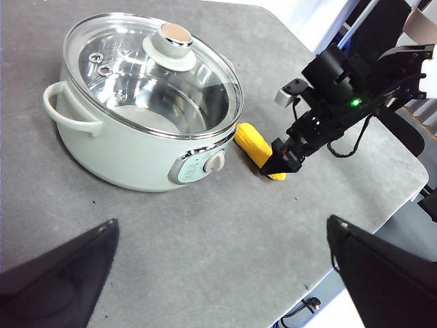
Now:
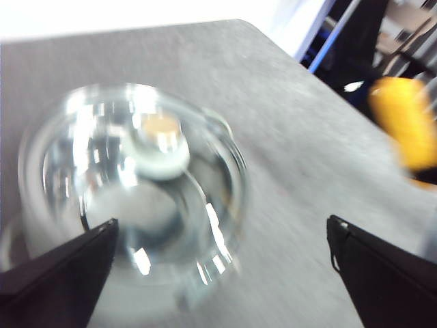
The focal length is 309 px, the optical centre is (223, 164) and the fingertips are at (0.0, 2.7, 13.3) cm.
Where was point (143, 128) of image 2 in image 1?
[162, 31]
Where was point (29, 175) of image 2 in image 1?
[70, 56]
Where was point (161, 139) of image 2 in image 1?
[175, 43]
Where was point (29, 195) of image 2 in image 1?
[70, 67]
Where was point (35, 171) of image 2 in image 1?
[75, 55]
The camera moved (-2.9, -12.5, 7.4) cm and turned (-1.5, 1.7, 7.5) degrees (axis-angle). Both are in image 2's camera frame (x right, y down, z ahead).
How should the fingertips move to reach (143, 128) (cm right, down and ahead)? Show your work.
Match in image 1: (162, 31)
Lens distortion: small
Corrected for the turn = (162, 31) rotated by (1.5, -1.7, -7.5) degrees = (134, 30)
Shift in y = 30 - 128 = -98 px
Pixels from centre = 30 - 164 = -134 px
Depth = (focal length * move down - pixels from centre * move ahead) / shift = (309 * (-12.5) - (-134) * 7.4) / (-98) = (-3862.5 - (-991.6)) / (-98) = -2870.9 / (-98) = 29.3 cm
Right of the camera = (x - centre x) * depth / focal length = (143 - 223) * 29.3 / 309 = -7.6 cm
Down from the camera = (y - centre y) * depth / focal length = (128 - 164) * 29.3 / 309 = -3.4 cm
From the fingertips = (right, down, depth) - fingertips = (-7.6, -3.4, 29.3) - (0.0, 2.7, 13.3) = (-7.6, -6.1, 16.0) cm
If I closed now, would that point be between the fingertips? no
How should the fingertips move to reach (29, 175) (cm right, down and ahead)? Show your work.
Match in image 1: (70, 56)
Lens distortion: small
Corrected for the turn = (70, 56) rotated by (1.5, -1.7, -7.5) degrees = (43, 67)
Shift in y = 67 - 175 = -108 px
Pixels from centre = 67 - 164 = -97 px
Depth = (focal length * move down - pixels from centre * move ahead) / shift = (309 * (-12.5) - (-97) * 7.4) / (-108) = (-3862.5 - (-717.8)) / (-108) = -3144.7 / (-108) = 29.1 cm
Right of the camera = (x - centre x) * depth / focal length = (29 - 223) * 29.1 / 309 = -18.3 cm
Down from the camera = (y - centre y) * depth / focal length = (175 - 164) * 29.1 / 309 = 1.0 cm
From the fingertips = (right, down, depth) - fingertips = (-18.3, 1.0, 29.1) - (0.0, 2.7, 13.3) = (-18.3, -1.7, 15.8) cm
If I closed now, would that point be between the fingertips? no
